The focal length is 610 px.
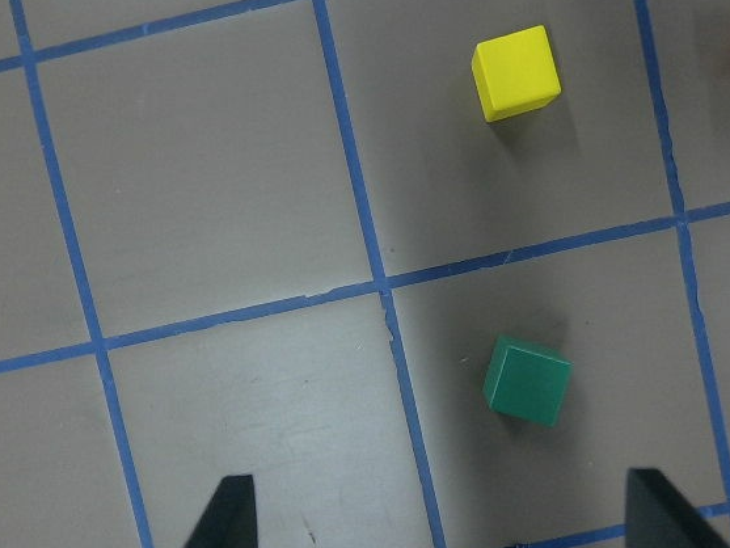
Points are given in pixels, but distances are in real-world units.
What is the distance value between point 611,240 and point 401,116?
19.4cm

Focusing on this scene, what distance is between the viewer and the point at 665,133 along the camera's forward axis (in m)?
0.47

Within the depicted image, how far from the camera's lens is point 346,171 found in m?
0.49

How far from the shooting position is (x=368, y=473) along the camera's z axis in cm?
50.4

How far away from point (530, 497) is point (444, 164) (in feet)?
0.92

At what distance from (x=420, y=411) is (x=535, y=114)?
0.837ft

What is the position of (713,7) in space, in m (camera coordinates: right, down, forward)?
(0.270, -0.207, 0.458)

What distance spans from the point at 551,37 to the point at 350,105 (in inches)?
6.53

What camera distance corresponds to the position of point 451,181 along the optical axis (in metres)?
0.48

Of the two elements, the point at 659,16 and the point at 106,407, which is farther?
the point at 106,407

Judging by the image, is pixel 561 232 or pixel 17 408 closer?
pixel 561 232

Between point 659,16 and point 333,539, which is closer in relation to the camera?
point 659,16

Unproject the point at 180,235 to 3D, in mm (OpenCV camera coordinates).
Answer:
(-150, -32, 500)

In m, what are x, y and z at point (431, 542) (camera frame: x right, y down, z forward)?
(0.055, 0.222, 0.504)

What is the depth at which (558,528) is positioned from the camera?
0.49 meters

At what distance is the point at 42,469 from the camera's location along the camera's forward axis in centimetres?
52.3

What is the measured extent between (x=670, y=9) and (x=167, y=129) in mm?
408

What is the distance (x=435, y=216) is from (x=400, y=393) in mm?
147

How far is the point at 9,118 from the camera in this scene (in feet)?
1.65

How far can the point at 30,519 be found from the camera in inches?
20.75

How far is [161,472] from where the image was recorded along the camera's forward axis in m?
0.52
